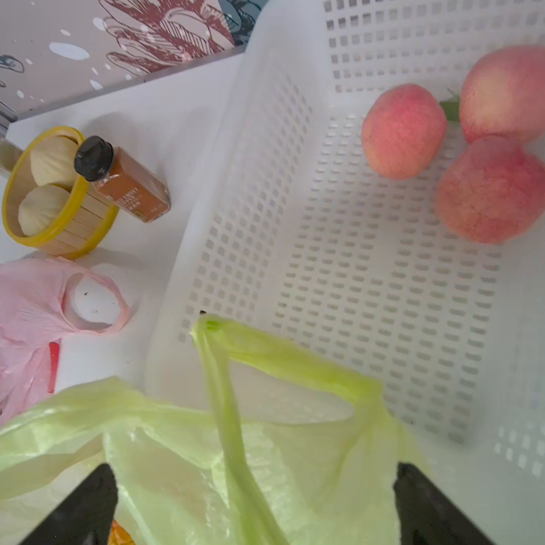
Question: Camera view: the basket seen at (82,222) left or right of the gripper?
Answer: left

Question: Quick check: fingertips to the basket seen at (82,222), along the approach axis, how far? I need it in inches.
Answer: 14.3 inches more.

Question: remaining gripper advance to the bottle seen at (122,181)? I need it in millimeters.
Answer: 311 millimeters more.

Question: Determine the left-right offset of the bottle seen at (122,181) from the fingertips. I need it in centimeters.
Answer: Should be 14.4 centimeters left.

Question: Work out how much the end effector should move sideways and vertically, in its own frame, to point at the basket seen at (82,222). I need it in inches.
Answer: You'd move 8.8 inches left and 1.4 inches down.

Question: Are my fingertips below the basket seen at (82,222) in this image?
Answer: Yes.

